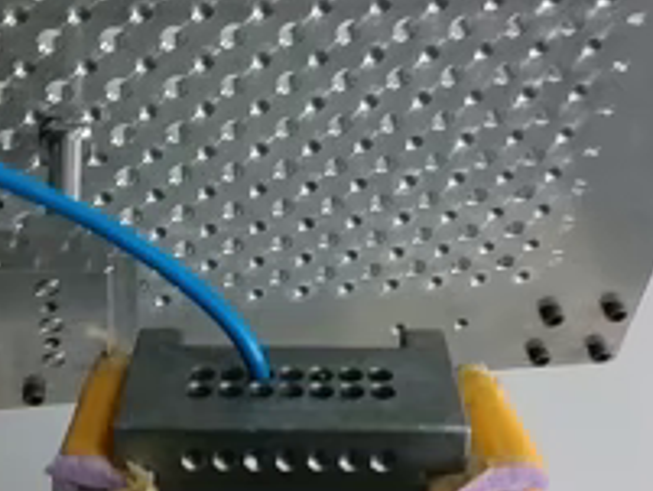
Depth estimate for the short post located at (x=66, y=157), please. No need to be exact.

About 34 cm.

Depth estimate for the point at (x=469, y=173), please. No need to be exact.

About 39 cm.

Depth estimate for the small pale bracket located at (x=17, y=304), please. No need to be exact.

About 39 cm.

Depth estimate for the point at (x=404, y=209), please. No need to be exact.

About 40 cm.

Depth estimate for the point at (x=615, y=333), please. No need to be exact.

About 46 cm.

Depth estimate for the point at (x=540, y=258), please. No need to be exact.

About 43 cm.

